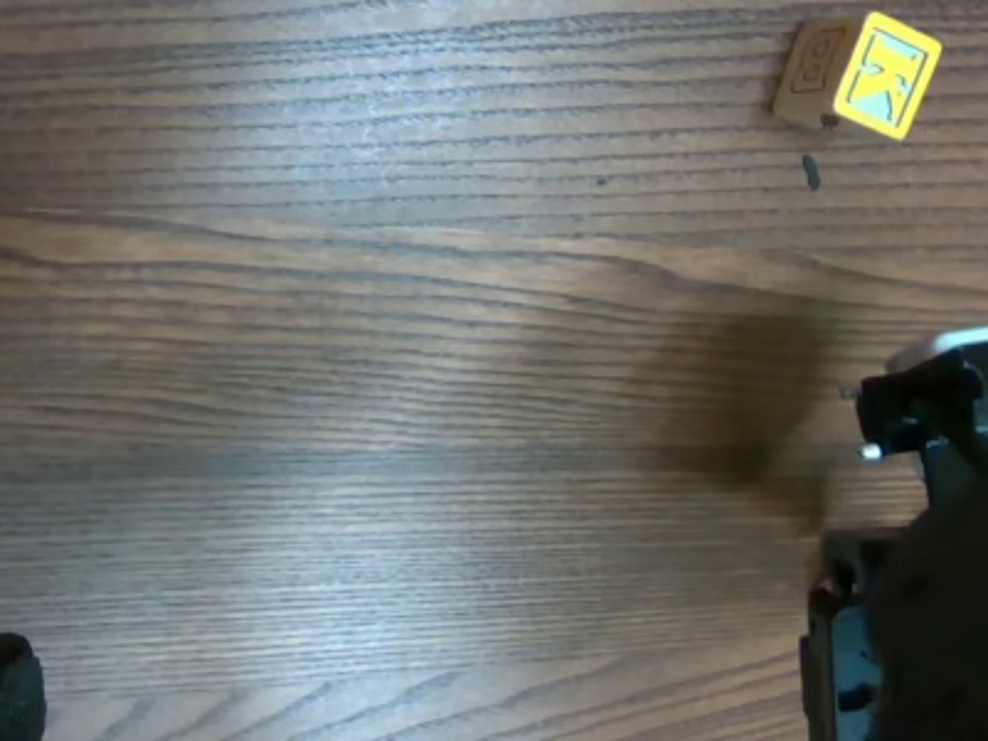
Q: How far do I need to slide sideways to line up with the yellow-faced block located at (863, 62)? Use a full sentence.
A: The left-right offset of the yellow-faced block located at (863, 62) with respect to the end effector is 4.9 inches right.
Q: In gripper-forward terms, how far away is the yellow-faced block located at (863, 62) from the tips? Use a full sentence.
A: In the pointing direction, the distance still to close between the jaws and the yellow-faced block located at (863, 62) is 7.2 inches.
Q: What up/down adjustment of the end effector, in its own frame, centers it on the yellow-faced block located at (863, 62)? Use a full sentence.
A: The up/down offset of the yellow-faced block located at (863, 62) from the tool axis, in the end effector's frame, is 2.3 inches up.
